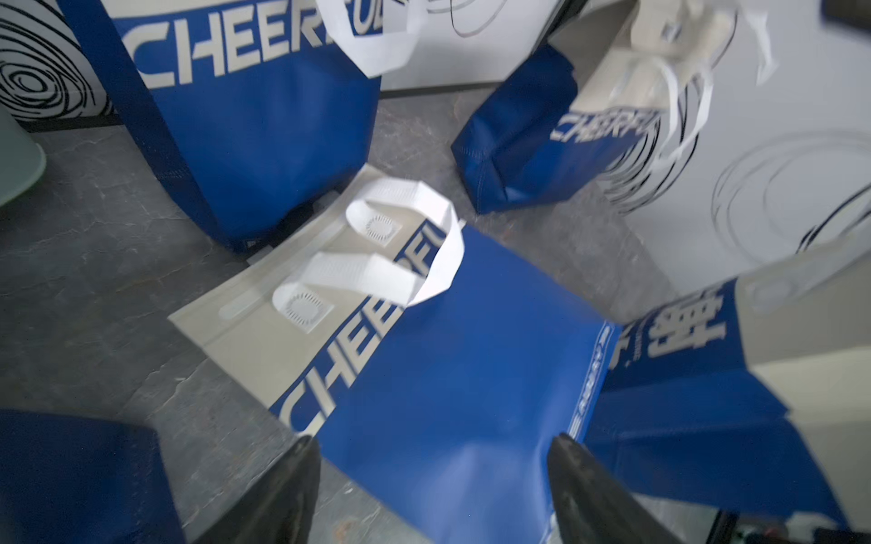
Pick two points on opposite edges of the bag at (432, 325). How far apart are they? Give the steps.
Real size ≈ 18.5 cm
Edges: (330, 461), (496, 242)
Size in pixels = √((496 − 330)² + (461 − 242)²) = 275 px
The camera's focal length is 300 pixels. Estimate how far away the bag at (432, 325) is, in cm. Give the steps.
Depth = focal length × real size / size in pixels = 300 × 18.5 / 275 = 20.2 cm
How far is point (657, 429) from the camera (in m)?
0.288
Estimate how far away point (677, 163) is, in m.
0.547
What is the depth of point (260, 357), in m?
0.190
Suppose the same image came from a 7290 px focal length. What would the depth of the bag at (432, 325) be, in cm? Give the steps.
Depth = focal length × real size / size in pixels = 7290 × 18.5 / 275 = 490.4 cm
